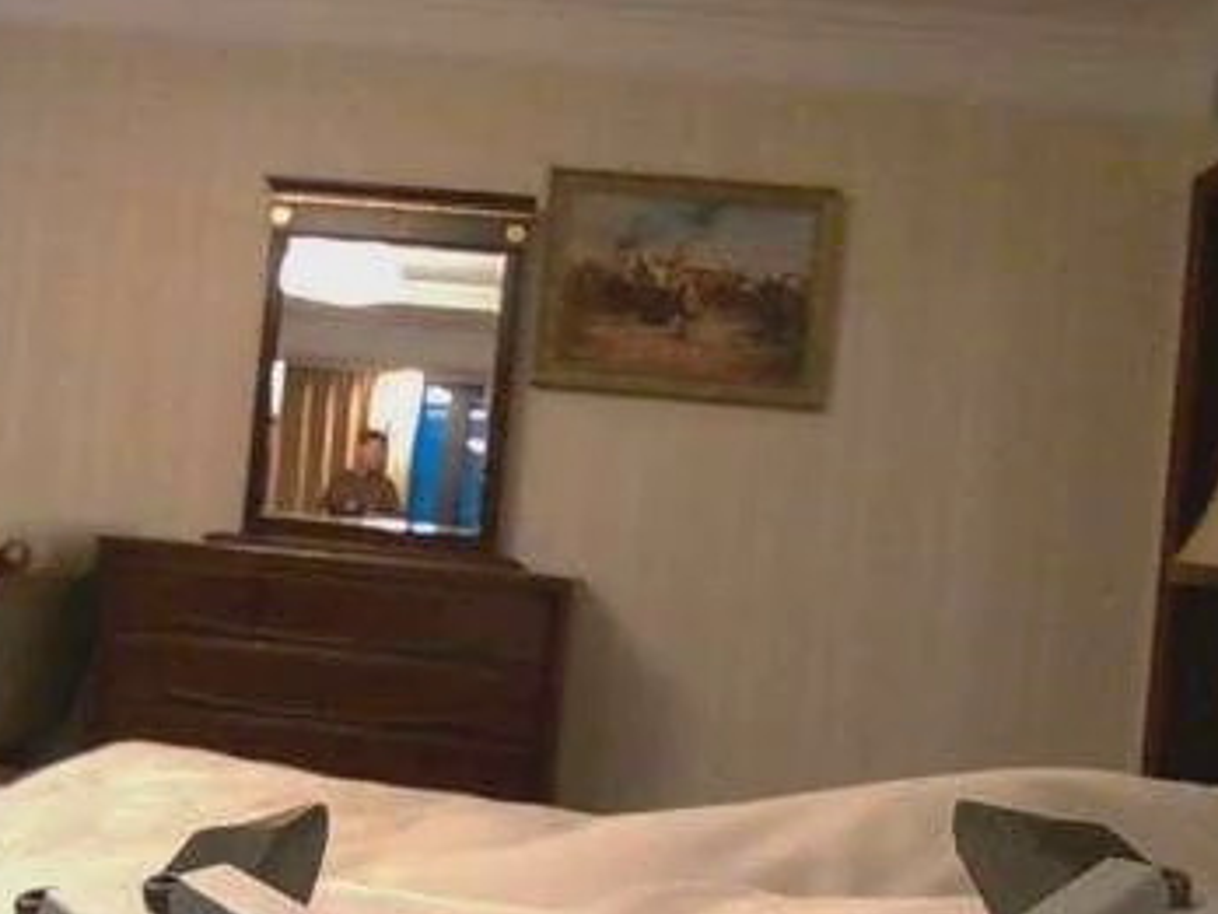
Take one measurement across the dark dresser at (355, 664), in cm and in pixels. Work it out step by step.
Physical span ≈ 109.0 cm
Endpoints: (100, 636), (559, 687)
Apparent span = √((559 − 100)² + (687 − 636)²) = 462 px
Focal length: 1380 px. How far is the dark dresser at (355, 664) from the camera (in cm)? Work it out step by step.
Distance from the camera = focal length × physical span ÷ apparent span = 1380 × 109.0 ÷ 462 = 325.6 cm
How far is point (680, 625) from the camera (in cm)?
365.6
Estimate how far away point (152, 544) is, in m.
3.253
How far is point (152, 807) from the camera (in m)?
1.539
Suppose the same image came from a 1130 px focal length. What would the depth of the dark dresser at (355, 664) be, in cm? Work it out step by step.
Distance from the camera = focal length × physical span ÷ apparent span = 1130 × 109.0 ÷ 462 = 266.6 cm
